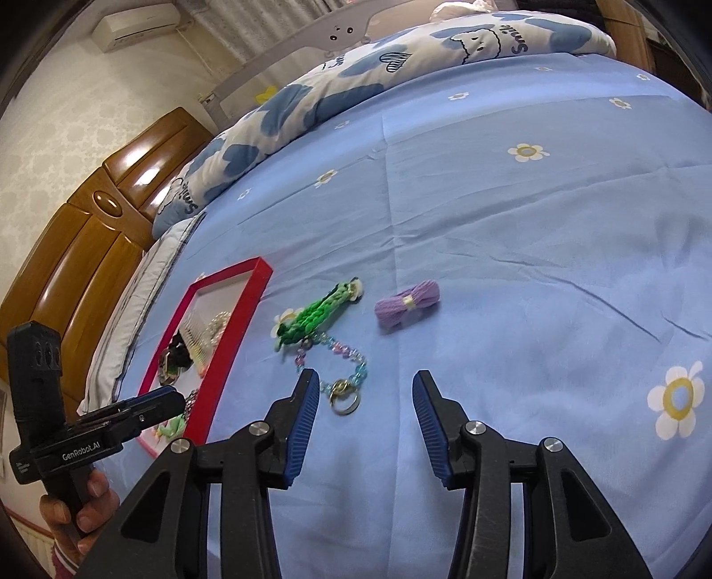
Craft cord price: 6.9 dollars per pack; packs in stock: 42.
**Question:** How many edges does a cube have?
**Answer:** Twelve edges

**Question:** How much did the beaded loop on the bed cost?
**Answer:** I can't tell what the beaded loop cost from the photo.

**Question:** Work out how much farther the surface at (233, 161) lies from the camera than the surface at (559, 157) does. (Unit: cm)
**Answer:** 54.9 centimetres

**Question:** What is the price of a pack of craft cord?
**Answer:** A pack of craft cord costs 6.9 dollars.

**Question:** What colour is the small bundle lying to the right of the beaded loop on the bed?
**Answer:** The small bundle is purple.

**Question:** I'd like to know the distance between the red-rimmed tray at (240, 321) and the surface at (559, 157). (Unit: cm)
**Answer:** 41.7 centimetres

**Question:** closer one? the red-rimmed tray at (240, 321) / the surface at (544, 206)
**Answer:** The surface at (544, 206)

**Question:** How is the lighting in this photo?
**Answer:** Fairly bright and clear

